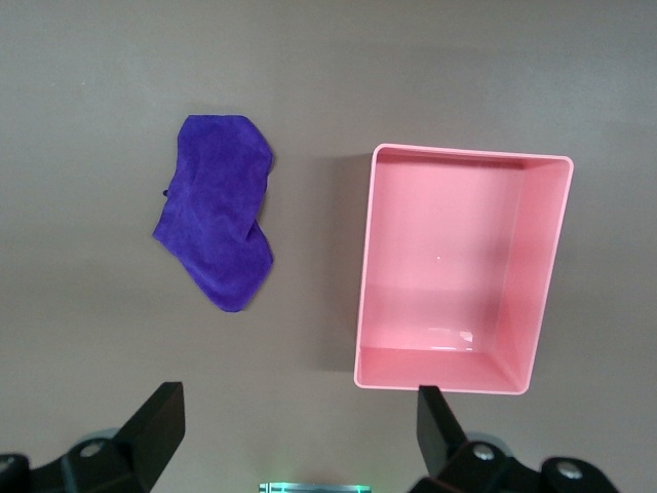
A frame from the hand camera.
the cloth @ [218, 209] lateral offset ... 145 mm left
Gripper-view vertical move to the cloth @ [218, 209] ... up
